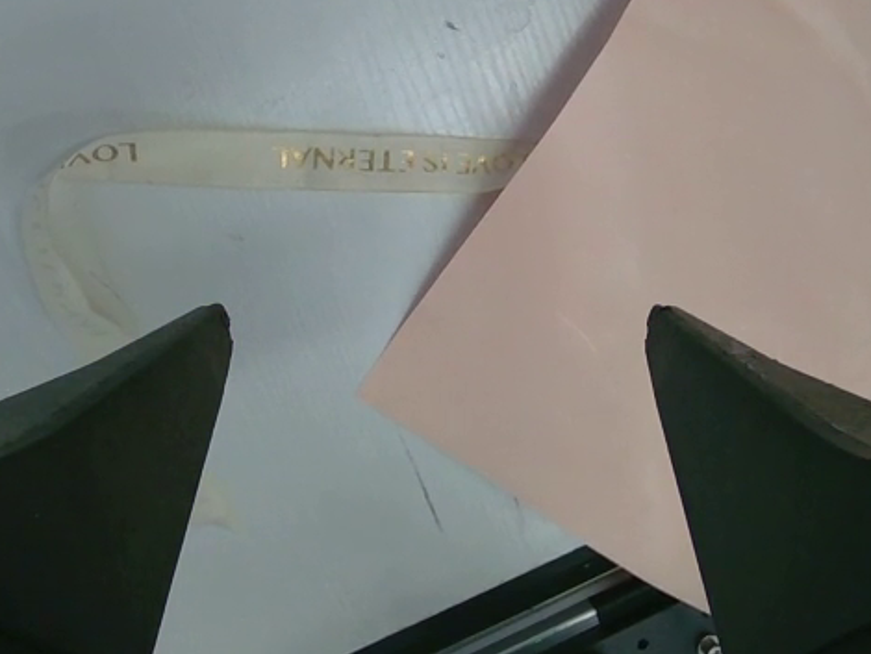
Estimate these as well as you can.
**Question:** Quick one: depth of the paper at pixel <745, 163> (centimeters)?
**Answer:** 34.7 cm

**Question:** How much approach distance remains between the fingertips and the cream gold-lettered ribbon at pixel <206, 158> (centimeters)?
**Answer:** 13.1 cm

**Question:** Looking at the image, how far left or right of the fingertips is the paper at pixel <745, 163> (centimeters)?
**Answer:** Right: 14.7 cm

**Question:** From the jaws, how far left or right is the cream gold-lettered ribbon at pixel <206, 158> (centimeters)?
**Answer:** Left: 9.4 cm

